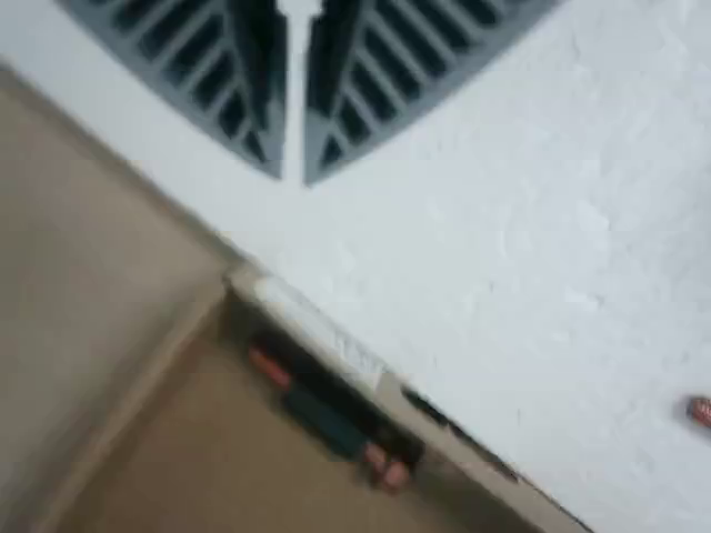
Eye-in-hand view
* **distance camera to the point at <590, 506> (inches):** 12.2
